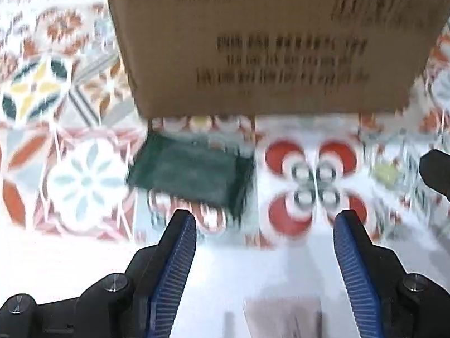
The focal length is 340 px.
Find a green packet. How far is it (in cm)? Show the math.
Location: (199, 173)
Edge pixels: (183, 198), (199, 143)
Size in pixels = √((199 − 183)² + (198 − 143)²) = 57 px
Real size ≈ 4.4 cm
Distance from the camera = focal length × real size / size in pixels = 340 × 4.4 / 57 = 26.2 cm
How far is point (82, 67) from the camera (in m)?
0.312
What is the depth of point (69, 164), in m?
0.252
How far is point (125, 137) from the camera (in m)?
0.272
